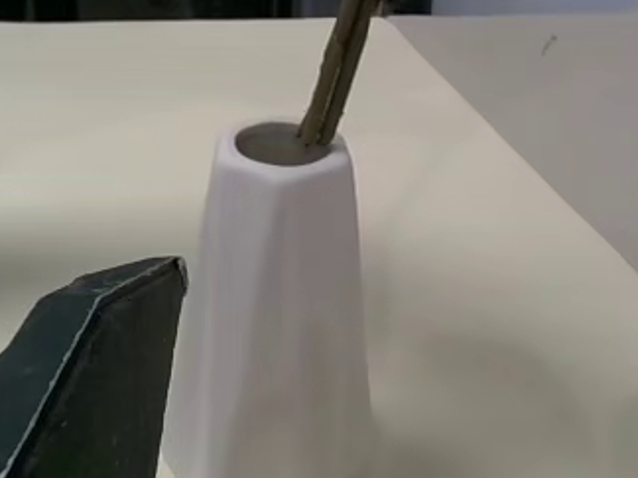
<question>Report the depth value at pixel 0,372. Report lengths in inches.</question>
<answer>About 2.8 in from the camera.</answer>
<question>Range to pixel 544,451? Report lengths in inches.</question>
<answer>Looks like 12.8 in.</answer>
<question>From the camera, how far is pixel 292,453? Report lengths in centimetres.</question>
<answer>It's roughly 26.0 cm from the lens.</answer>
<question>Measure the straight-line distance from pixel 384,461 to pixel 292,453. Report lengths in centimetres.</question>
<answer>Looks like 6.8 cm.</answer>
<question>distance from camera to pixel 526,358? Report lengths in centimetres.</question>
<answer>The camera is 37.4 cm from pixel 526,358.</answer>
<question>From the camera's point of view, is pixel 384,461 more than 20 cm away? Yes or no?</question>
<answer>Yes</answer>
